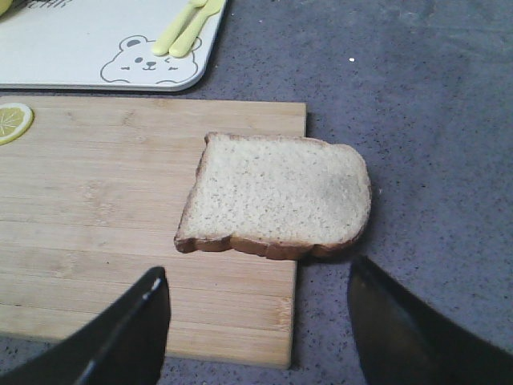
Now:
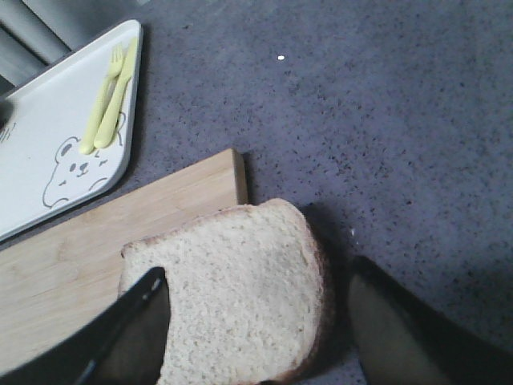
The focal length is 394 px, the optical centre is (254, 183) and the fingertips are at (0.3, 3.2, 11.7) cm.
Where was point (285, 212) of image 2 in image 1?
[351, 155]
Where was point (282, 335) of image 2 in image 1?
[335, 224]
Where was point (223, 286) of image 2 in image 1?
[294, 184]
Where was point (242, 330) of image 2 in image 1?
[305, 213]
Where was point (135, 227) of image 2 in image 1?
[207, 126]
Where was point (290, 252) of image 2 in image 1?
[350, 180]
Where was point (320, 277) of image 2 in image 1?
[369, 200]
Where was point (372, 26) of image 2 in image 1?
[426, 70]
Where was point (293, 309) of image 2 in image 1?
[345, 212]
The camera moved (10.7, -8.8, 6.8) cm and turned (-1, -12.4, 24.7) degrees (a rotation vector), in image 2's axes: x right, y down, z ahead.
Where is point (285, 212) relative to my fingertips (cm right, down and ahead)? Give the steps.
Match in image 1: (351, 155)
Lens distortion: small
With the camera's turn undone = (351, 155) rotated by (1, 12.4, -24.7) degrees = (421, 86)
Parallax in x = 421 - 285 = 136 px
Pixels from centre = 421 - 254 = 167 px
Depth = (focal length * move right - pixels from centre * move ahead) / parallax = (394 * 10.7 - 167 * 6.8) / 136 = (4215.8 - 1135.6) / 136 = 3080.2 / 136 = 22.6 cm
Right of the camera = (x - centre x) * depth / focal length = (285 - 254) * 22.6 / 394 = 1.8 cm
Down from the camera = (y - centre y) * depth / focal length = (212 - 183) * 22.6 / 394 = 1.7 cm
Offset = (right, down, depth) - fingertips = (1.8, 1.7, 22.6) - (0.3, 3.2, 11.7) = (1.5, -1.5, 10.9) cm
Between the fingers? no
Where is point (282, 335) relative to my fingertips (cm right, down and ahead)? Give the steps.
Match in image 1: (335, 224)
Lens distortion: small
With the camera's turn undone = (335, 224) rotated by (1, 12.4, -24.7) degrees = (436, 161)
Parallax in y = 161 - 335 = -174 px
Pixels from centre = 161 - 183 = -22 px
Depth = (focal length * move down - pixels from centre * move ahead) / parallax = (394 * (-8.8) - (-22) * 6.8) / (-174) = (-3467.2 - (-149.6)) / (-174) = -3317.6 / (-174) = 19.1 cm
Right of the camera = (x - centre x) * depth / focal length = (282 - 254) * 19.1 / 394 = 1.4 cm
Down from the camera = (y - centre y) * depth / focal length = (335 - 183) * 19.1 / 394 = 7.4 cm
Offset = (right, down, depth) - fingertips = (1.4, 7.4, 19.1) - (0.3, 3.2, 11.7) = (1.1, 4.2, 7.4) cm
Between the fingers? no
